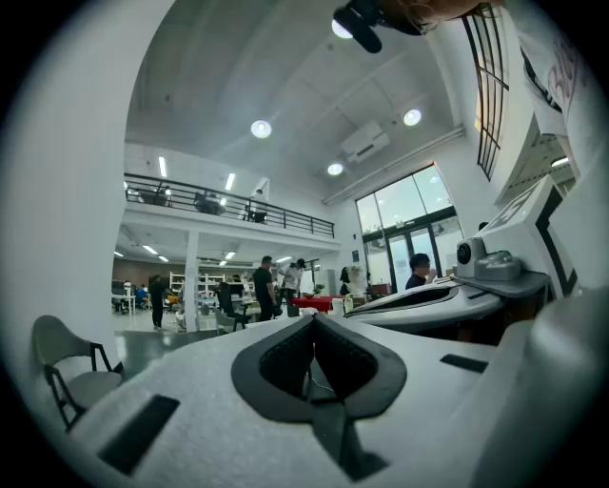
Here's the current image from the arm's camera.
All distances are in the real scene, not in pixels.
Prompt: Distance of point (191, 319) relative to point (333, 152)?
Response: 6.4 m

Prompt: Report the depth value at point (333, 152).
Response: 4.6 m

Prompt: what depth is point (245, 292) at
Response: 3.7 m

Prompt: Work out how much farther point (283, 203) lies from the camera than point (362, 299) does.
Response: 1.2 m

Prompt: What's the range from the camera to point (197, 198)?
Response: 3.4 m

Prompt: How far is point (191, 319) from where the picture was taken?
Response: 2.4 m

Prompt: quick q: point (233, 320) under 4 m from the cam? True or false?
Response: True

